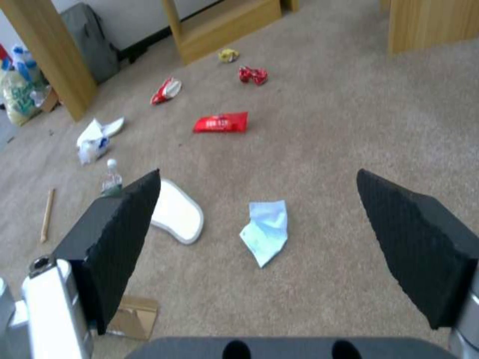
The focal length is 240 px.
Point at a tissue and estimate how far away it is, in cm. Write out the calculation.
Location: (266, 231)
Edge pixels: (239, 234), (287, 233)
Span in the image = √((287 − 239)² + (234 − 233)²) = 48 px
True span ≈ 11.0 cm
Depth = focal length × true span / span in the image = 240 × 11.0 / 48 = 55.0 cm
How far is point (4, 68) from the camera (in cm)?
165.5
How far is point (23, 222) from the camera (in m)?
0.94
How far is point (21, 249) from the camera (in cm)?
83.5
